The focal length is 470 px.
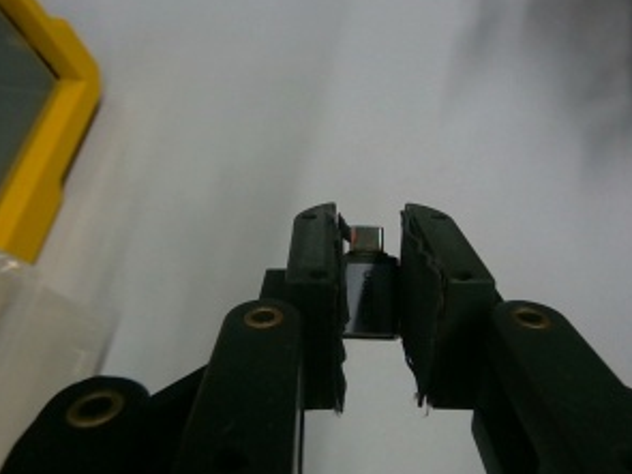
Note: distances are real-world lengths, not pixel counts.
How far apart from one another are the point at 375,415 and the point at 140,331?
0.12 m

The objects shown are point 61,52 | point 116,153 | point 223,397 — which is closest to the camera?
point 223,397

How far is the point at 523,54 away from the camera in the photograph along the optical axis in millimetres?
268

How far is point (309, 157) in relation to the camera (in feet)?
0.83

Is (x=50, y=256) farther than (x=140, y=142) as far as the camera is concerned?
No

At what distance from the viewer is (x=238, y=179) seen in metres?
0.25

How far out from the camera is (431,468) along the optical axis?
0.628ft

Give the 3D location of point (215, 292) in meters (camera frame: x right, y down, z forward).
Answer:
(-0.049, 0.027, 0.227)

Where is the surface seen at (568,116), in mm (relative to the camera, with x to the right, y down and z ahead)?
(138, -66, 249)

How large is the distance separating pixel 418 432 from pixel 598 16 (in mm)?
263

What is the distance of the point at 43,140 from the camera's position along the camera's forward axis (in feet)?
0.79

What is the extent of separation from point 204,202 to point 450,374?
0.627ft

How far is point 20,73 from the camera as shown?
0.736 feet

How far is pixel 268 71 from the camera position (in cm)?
27.8

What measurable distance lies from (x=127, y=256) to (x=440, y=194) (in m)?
0.16

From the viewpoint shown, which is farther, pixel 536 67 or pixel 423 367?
pixel 536 67

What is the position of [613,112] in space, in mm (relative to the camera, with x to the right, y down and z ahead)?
(163, -68, 248)

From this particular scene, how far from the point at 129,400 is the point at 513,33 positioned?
294 millimetres

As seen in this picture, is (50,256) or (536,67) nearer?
(50,256)

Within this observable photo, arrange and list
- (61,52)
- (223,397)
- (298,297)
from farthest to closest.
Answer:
(61,52), (298,297), (223,397)

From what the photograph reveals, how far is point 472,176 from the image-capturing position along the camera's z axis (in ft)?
0.79

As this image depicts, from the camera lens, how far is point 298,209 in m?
0.24

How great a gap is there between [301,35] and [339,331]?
24.8 centimetres
